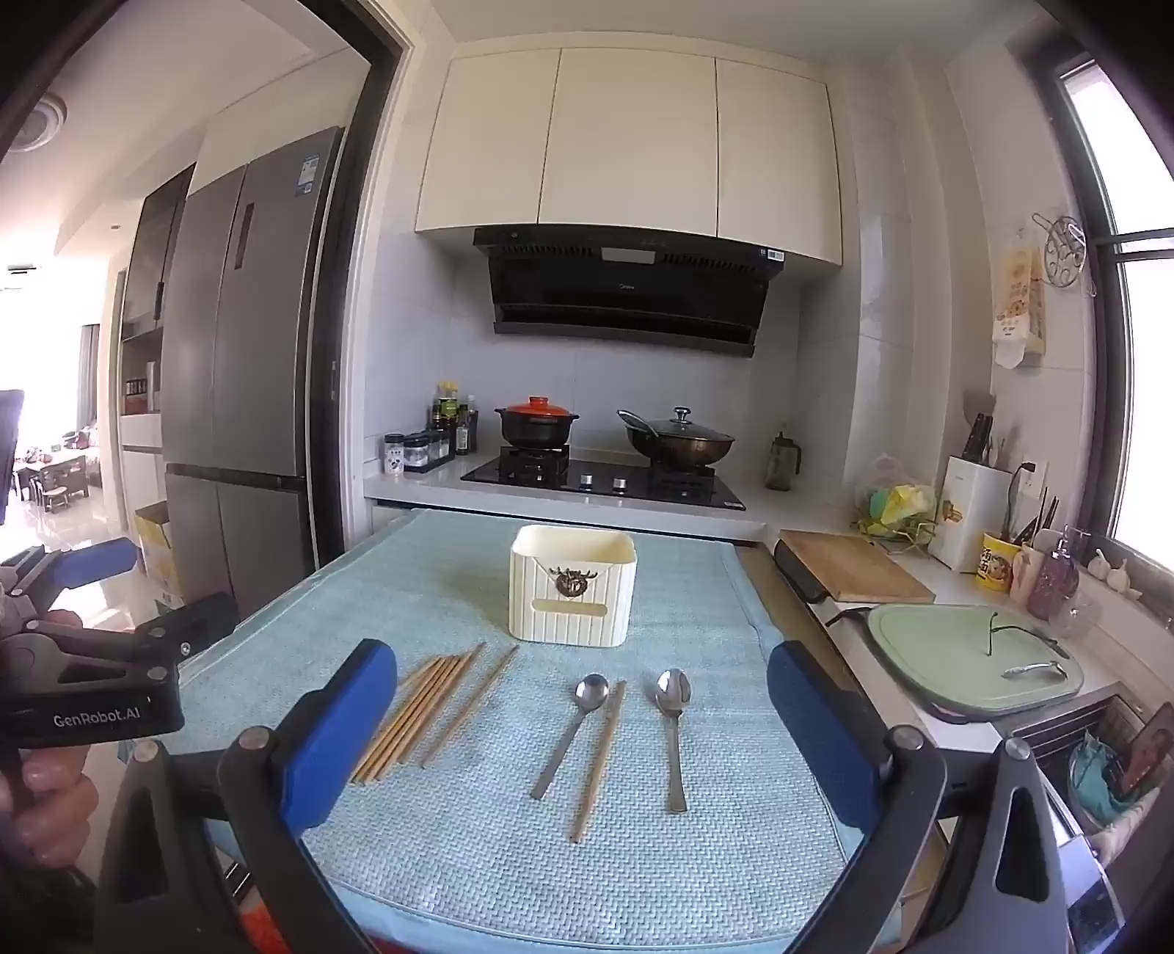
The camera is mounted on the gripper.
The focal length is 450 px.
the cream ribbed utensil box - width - 6 in
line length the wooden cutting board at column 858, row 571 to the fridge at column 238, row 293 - 68 in
